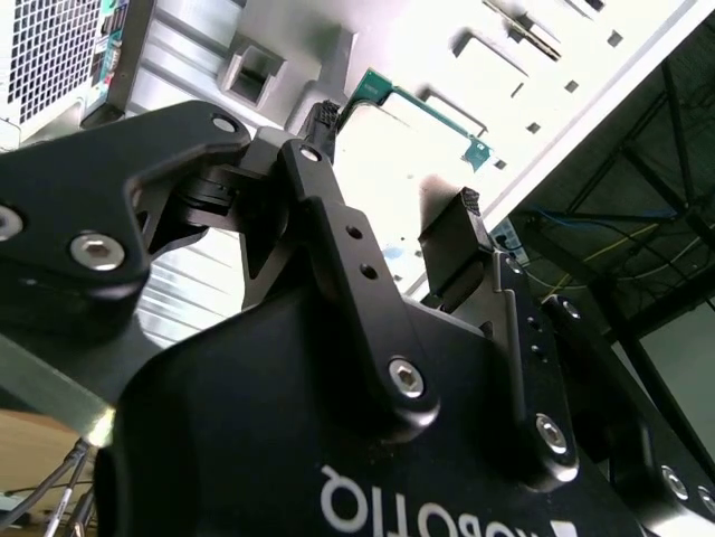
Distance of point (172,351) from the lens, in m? 0.064 metres
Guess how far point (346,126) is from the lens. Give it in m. 0.141 metres
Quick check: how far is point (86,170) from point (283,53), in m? 0.286 metres
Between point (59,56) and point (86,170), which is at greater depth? point (59,56)
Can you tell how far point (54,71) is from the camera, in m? 0.244 metres
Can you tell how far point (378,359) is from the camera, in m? 0.069 metres
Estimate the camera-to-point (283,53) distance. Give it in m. 0.322 metres
